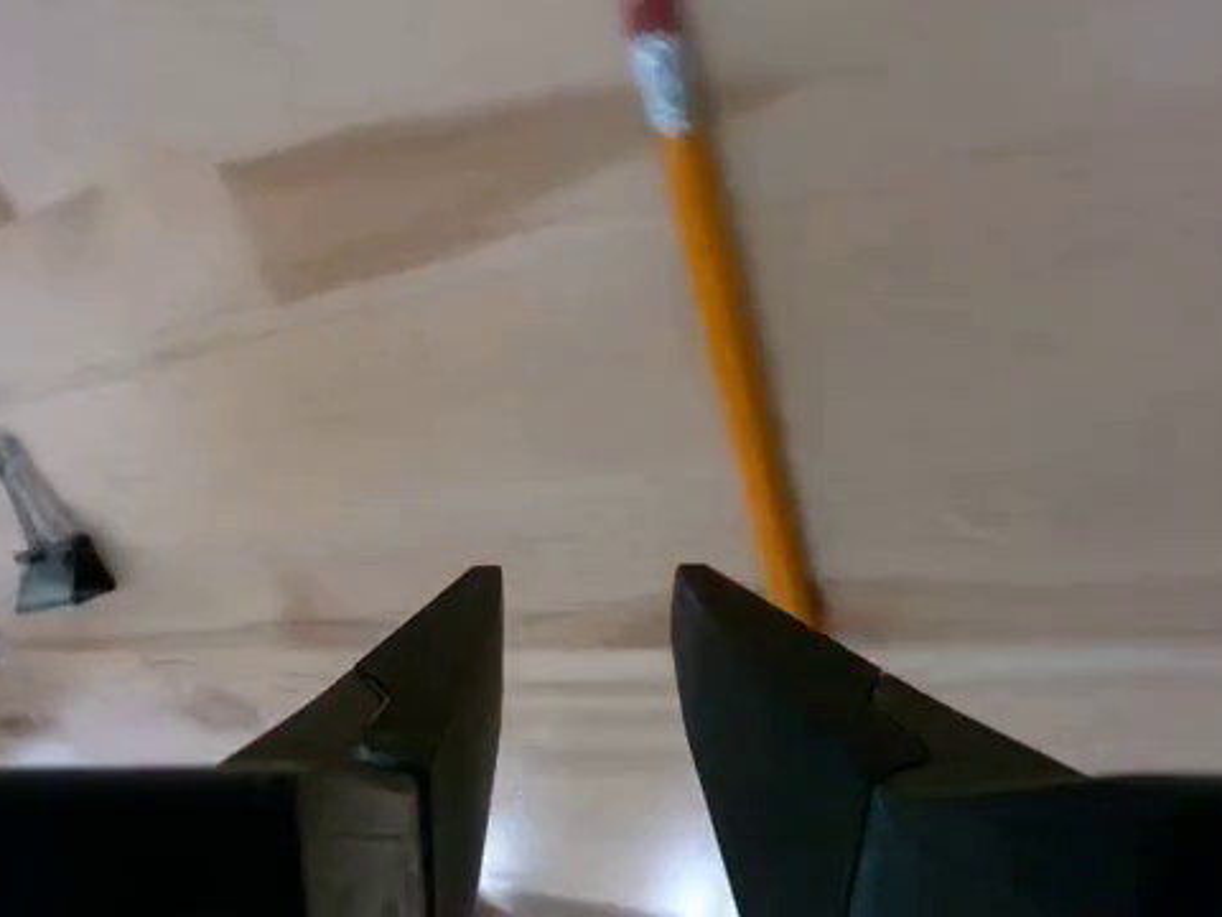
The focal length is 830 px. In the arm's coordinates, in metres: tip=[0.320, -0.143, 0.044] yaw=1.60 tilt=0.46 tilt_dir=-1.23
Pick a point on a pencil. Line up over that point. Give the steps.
Pencil: pixel (726, 360)
Going straight down, the gripper lands at: (716, 431)
Gap right in the picture: about 0.001 m
Gap up in the picture: about 0.015 m
Picture right, in the arm's axes = (cos(yaw), sin(yaw)) = (cos(1.60), sin(1.60)) = (-0.029, 1.000)
Picture up, in the arm's axes = (-sin(yaw), cos(yaw)) = (-1.000, -0.029)
Move = gap right * picture right + gap up * picture up = 0.001 * (-0.029, 1.000) + 0.015 * (-1.000, -0.029) = (-0.015, 0.001) m
Goal = tip + move = (0.320, -0.143) + (-0.015, 0.001) = (0.305, -0.142) m
Distance to move = sqrt((-0.015)^2 + 0.001^2) = 0.015 m
Lined up before the move (within 0.02 m)? 0.015 < 0.02, so yes
